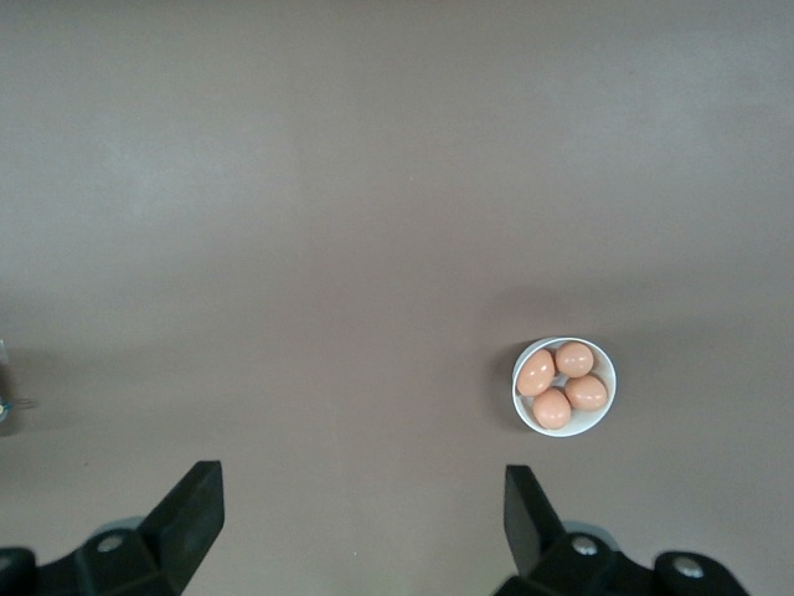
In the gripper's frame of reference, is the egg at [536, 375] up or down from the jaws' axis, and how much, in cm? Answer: 6.9 down
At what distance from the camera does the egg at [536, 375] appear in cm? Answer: 54.0
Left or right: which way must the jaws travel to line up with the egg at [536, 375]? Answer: right
